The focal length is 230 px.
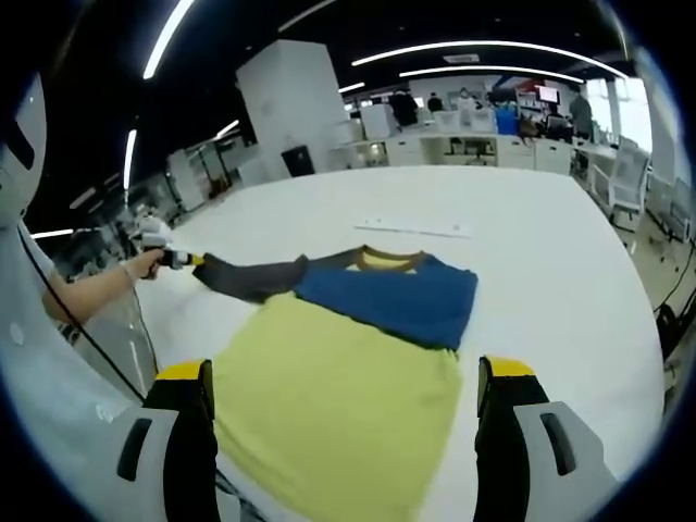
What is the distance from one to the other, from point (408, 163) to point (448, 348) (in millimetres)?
2361

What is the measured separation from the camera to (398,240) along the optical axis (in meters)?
0.491

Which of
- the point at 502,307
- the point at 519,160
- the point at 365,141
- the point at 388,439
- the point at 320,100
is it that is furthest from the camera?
the point at 320,100

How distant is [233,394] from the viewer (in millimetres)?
266

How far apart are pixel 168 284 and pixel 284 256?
49.9cm

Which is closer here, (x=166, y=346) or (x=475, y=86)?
(x=166, y=346)

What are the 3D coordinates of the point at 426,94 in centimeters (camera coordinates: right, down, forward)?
(225.5, -454.5, 476.5)

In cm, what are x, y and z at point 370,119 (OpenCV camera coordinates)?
(28.8, -155.9, 217.9)

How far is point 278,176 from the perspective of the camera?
2178 mm

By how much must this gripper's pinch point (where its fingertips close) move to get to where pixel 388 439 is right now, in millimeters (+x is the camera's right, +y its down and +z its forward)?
(35, 129, 53)

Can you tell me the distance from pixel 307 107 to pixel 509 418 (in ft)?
11.061

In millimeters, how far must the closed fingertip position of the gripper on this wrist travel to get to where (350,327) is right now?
203

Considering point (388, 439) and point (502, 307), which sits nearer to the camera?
point (388, 439)

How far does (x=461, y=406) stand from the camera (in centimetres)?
18.6

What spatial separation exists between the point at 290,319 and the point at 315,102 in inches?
129.68

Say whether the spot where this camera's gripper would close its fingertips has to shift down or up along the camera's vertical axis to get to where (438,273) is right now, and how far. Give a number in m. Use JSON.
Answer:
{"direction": "up", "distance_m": 0.034}

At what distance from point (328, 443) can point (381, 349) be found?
0.137 meters

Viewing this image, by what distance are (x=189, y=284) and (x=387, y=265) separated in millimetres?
588

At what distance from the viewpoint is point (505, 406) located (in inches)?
2.22

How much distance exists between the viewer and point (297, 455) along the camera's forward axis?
0.600 ft

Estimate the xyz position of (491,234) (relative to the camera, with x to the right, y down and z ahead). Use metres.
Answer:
(0.314, -0.057, 0.418)

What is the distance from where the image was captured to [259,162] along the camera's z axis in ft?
6.598

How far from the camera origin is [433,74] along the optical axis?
4.287m

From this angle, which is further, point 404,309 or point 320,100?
point 320,100

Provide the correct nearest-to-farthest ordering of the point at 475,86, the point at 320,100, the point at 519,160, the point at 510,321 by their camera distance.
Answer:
the point at 510,321
the point at 519,160
the point at 320,100
the point at 475,86

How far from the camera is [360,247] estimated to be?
0.483 meters

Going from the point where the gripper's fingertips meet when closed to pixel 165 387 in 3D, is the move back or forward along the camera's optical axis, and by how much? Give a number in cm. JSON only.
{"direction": "back", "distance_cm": 6.3}
